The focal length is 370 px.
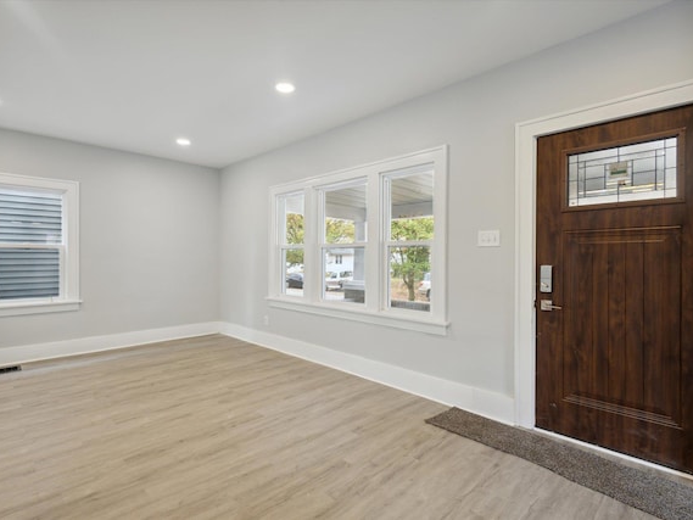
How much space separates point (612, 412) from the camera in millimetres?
2428

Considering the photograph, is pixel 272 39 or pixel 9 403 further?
pixel 9 403

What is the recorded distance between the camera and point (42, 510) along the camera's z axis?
184 cm

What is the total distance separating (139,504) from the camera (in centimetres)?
189

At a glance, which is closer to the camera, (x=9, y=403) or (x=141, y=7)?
(x=141, y=7)

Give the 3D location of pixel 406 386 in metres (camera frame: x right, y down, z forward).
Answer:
(0.57, 1.21, 3.53)

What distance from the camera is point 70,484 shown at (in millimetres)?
2061

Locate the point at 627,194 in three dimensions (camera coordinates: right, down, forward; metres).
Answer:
(1.82, -0.42, 2.40)

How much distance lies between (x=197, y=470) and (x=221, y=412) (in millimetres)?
848

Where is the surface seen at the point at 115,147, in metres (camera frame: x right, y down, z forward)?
(-3.18, -1.54, 5.06)

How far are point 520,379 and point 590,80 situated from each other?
7.08ft

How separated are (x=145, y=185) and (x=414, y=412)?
15.9 ft

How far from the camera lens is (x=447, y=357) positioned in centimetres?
324

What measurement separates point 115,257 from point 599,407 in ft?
18.6

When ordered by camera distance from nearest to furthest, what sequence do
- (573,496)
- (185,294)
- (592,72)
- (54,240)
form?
(573,496) → (592,72) → (54,240) → (185,294)

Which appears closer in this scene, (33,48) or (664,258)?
(664,258)

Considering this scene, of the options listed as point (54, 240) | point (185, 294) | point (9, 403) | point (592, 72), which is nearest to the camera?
point (592, 72)

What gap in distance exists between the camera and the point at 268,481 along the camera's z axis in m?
2.11

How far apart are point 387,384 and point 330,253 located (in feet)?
5.51

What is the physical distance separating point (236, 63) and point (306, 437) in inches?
113

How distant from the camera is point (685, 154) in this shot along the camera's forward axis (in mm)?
2179

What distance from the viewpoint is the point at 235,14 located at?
7.55ft

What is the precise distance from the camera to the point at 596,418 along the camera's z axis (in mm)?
2488
